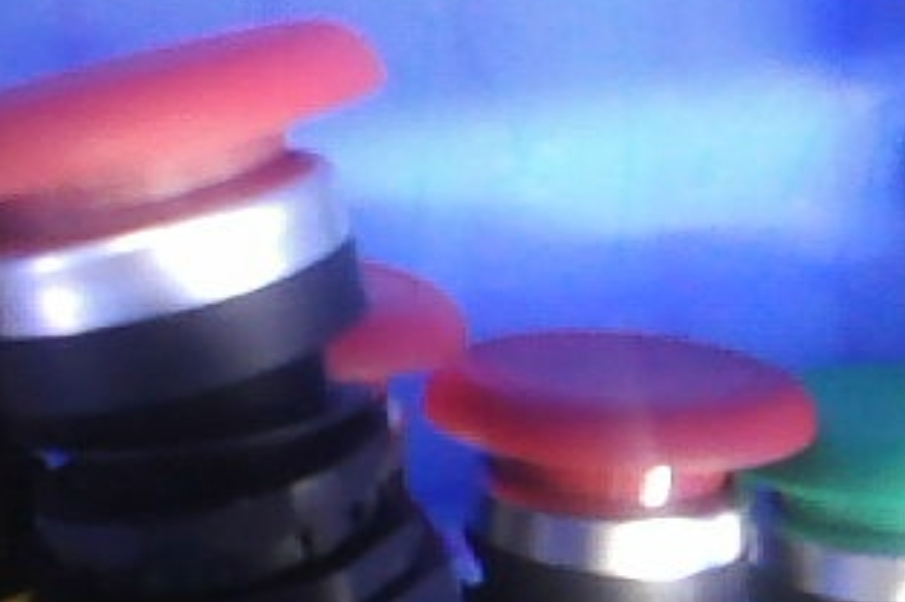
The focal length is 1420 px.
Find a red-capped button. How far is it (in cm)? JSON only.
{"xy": [599, 424], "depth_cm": 12.9}
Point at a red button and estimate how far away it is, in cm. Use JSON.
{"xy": [157, 123], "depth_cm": 9.5}
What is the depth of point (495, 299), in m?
0.158
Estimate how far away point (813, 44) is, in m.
0.155
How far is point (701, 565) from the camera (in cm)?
13.1
